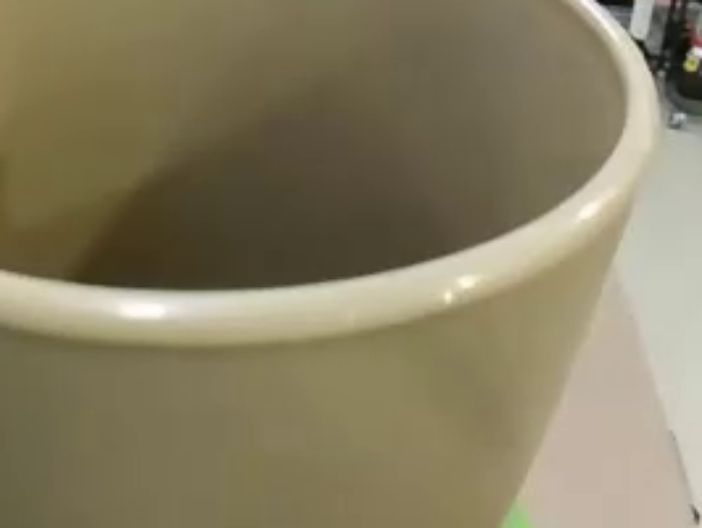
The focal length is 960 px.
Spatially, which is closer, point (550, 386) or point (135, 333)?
point (135, 333)

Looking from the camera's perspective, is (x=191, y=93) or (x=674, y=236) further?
(x=674, y=236)

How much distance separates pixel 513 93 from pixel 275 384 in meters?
0.054

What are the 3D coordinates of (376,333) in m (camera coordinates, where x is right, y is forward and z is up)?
(0.002, 0.065, -0.005)

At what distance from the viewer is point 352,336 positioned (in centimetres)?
6.5

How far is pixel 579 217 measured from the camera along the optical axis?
7.2 centimetres

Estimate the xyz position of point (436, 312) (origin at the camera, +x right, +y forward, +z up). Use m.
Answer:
(0.006, 0.067, -0.003)

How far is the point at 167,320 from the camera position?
62 mm

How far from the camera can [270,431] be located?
6.7 cm

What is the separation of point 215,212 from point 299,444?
74mm

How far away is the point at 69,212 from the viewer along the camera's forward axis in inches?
5.07

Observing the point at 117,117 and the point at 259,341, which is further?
the point at 117,117

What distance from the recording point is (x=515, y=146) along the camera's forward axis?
107 millimetres

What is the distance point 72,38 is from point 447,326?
72 millimetres

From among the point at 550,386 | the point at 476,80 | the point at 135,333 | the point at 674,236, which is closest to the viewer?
the point at 135,333

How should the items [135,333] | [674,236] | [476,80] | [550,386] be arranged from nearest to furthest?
1. [135,333]
2. [550,386]
3. [476,80]
4. [674,236]

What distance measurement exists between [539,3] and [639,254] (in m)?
1.999

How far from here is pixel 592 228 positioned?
73 millimetres

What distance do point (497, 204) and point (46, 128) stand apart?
0.059 m

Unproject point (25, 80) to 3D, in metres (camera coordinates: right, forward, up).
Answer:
(-0.041, 0.115, 0.023)

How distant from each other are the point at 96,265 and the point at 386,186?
0.044m

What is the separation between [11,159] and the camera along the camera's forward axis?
118 millimetres

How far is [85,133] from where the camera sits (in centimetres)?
12.4
